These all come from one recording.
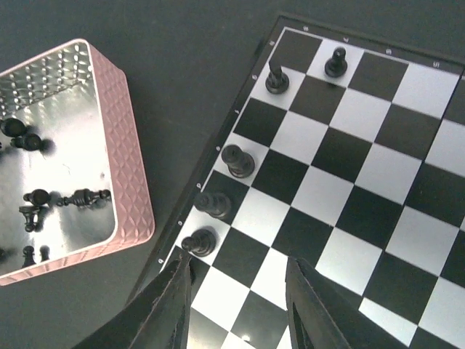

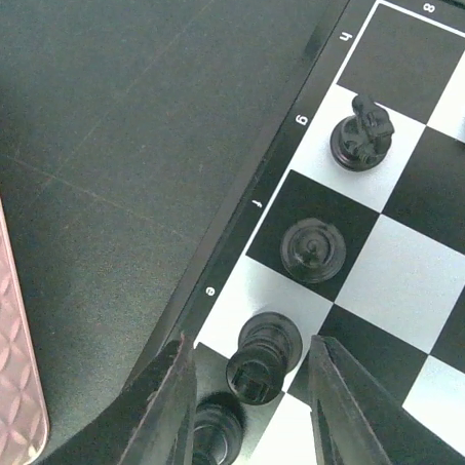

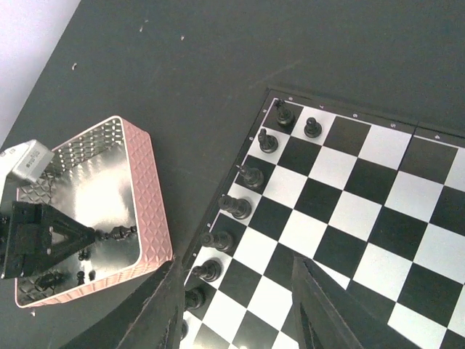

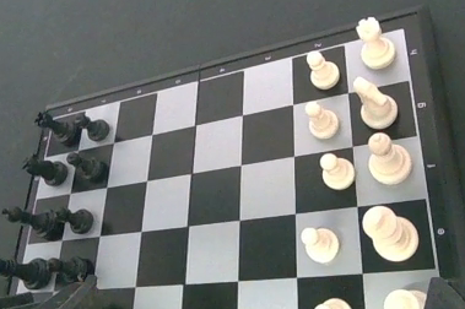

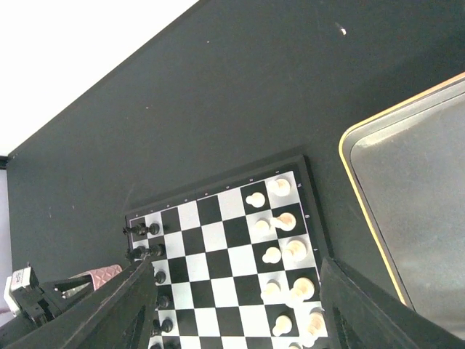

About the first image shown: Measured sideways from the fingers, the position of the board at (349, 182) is 76 mm to the right.
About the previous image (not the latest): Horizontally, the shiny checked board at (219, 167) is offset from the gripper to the left.
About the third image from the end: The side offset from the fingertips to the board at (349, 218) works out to 92 mm to the right.
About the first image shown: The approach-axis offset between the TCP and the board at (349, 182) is 99 mm.
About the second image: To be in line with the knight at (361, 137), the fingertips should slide 30 mm to the right.
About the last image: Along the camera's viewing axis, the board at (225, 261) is 324 mm out.
